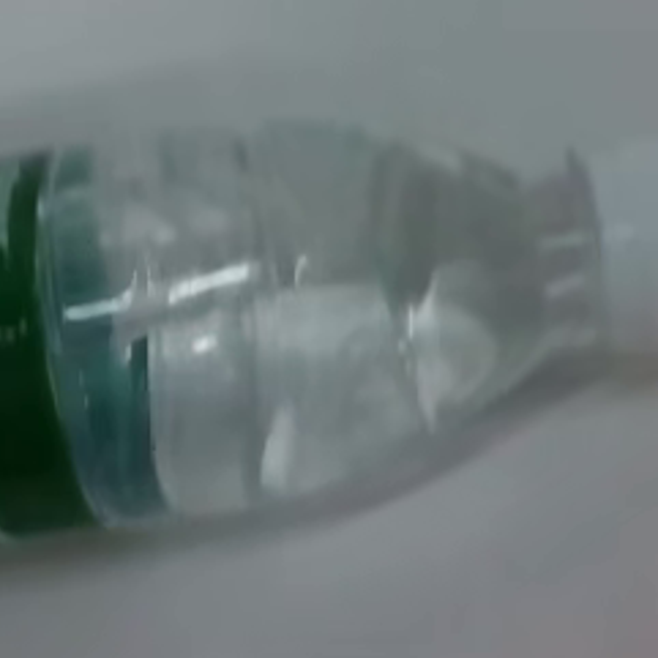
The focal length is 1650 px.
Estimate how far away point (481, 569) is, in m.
0.262
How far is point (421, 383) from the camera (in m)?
0.246
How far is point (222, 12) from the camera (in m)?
0.308
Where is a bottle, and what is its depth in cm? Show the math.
Position in the image: (173, 326)
Edge pixels: (81, 149), (129, 526)
Size in the image = √((129 - 81)² + (526 - 149)²) = 380 px
Real size ≈ 5.6 cm
Depth = focal length × real size / size in the image = 1650 × 5.6 / 380 = 24.3 cm
